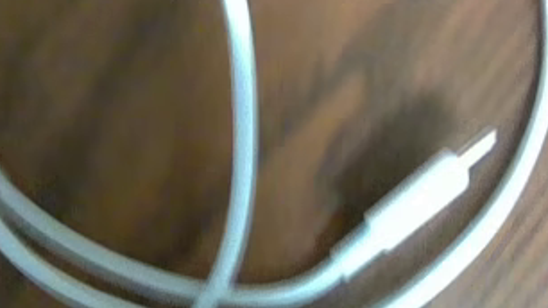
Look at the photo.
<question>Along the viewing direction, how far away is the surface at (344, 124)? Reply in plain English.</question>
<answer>From the viewpoint of this photo, the surface at (344, 124) is 10.5 cm away.</answer>
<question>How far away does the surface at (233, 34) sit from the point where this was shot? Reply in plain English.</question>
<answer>Along the camera's viewing axis, the surface at (233, 34) is 10.3 cm out.</answer>
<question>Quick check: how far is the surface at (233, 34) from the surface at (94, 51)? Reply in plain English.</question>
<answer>The distance of the surface at (233, 34) from the surface at (94, 51) is about 2.4 cm.</answer>
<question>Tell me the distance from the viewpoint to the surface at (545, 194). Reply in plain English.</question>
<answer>Measured from the camera, the surface at (545, 194) is 10.9 cm away.</answer>
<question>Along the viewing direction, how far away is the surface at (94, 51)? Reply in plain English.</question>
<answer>The surface at (94, 51) lies at roughly 10.0 cm from the camera.</answer>
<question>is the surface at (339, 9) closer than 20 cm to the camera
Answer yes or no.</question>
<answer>Yes.</answer>
